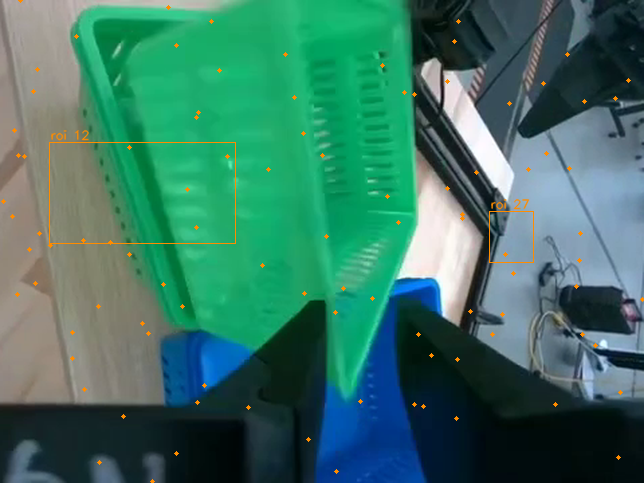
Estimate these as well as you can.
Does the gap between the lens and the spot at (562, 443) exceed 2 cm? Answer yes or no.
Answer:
yes
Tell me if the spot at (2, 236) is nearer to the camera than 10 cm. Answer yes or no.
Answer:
no
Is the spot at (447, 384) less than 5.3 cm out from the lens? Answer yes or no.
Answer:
no
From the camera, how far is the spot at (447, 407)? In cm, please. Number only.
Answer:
7.3
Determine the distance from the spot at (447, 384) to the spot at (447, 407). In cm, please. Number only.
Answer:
0.4
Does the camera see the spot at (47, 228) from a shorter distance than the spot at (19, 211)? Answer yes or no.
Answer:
yes
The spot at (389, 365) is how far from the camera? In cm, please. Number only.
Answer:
28.0
